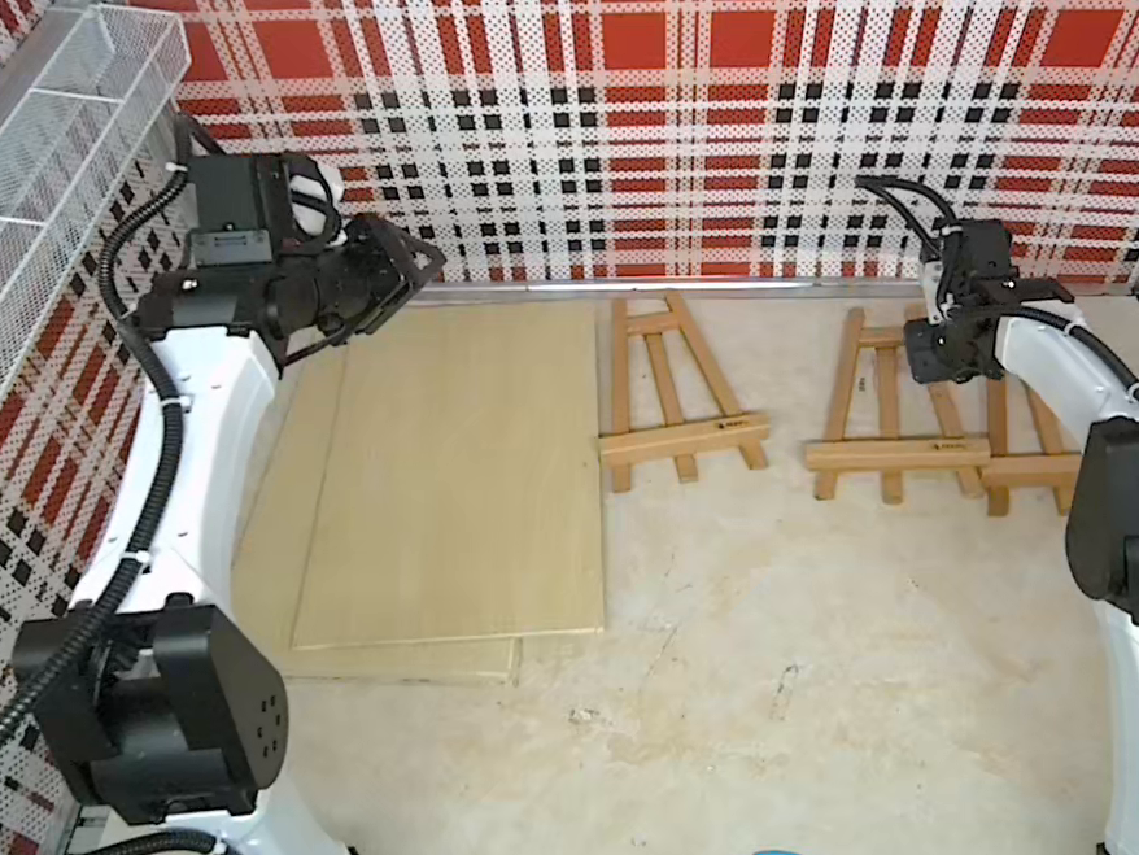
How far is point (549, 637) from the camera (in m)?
0.926
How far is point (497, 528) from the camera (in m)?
1.007
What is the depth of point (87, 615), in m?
0.453
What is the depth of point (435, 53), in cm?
101.7
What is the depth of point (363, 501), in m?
1.011
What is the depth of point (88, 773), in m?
0.473
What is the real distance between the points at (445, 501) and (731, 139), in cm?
53.0
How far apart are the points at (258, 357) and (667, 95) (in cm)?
63.6
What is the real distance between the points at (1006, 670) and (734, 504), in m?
0.319
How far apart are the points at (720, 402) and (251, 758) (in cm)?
71.0
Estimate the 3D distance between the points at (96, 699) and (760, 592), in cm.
62.0
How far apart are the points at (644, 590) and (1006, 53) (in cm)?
69.3
